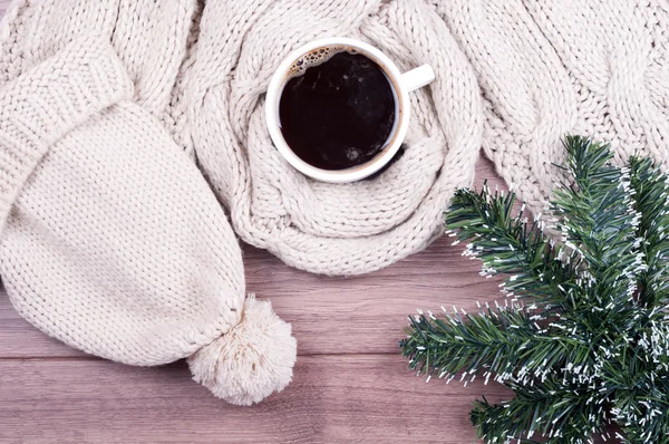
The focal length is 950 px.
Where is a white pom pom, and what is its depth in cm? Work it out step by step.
Position in the image: (248, 357)
Endpoints: (210, 389), (288, 324)
Span in pixels = sqrt((288 - 210)^2 + (389 - 324)^2) = 102 px
Real span ≈ 6.7 cm
Distance = focal length * real span / span in pixels = 950 * 6.7 / 102 = 62.4 cm
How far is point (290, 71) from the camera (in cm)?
60.8
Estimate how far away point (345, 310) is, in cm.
65.8
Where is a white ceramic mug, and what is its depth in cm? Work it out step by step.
Position in the image: (399, 108)
Endpoints: (270, 131), (433, 79)
Span in pixels = sqrt((433 - 270)^2 + (131 - 79)^2) = 171 px
Real span ≈ 10.9 cm
Distance = focal length * real span / span in pixels = 950 * 10.9 / 171 = 60.6 cm
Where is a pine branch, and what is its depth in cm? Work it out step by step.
Position in the image: (600, 223)
Endpoints: (584, 138), (613, 301)
Span in pixels = sqrt((613 - 584)^2 + (301 - 138)^2) = 166 px
Real span ≈ 10.0 cm
Distance = focal length * real span / span in pixels = 950 * 10.0 / 166 = 57.2 cm
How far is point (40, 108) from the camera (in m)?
0.620
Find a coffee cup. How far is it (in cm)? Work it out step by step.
Position in the image: (339, 108)
Endpoints: (270, 135), (433, 75)
Span in pixels = sqrt((433 - 270)^2 + (135 - 75)^2) = 174 px
Real span ≈ 11.2 cm
Distance = focal length * real span / span in pixels = 950 * 11.2 / 174 = 61.1 cm
